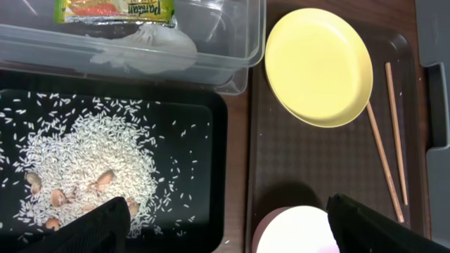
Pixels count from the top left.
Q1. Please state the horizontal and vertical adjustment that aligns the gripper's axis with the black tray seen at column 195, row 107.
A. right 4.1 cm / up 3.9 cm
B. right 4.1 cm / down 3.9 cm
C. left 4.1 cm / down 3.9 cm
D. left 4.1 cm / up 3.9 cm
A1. C. left 4.1 cm / down 3.9 cm

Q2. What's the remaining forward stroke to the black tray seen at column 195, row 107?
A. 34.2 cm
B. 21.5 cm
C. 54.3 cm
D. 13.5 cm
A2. B. 21.5 cm

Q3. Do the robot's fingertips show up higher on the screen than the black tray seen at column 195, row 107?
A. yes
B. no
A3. B. no

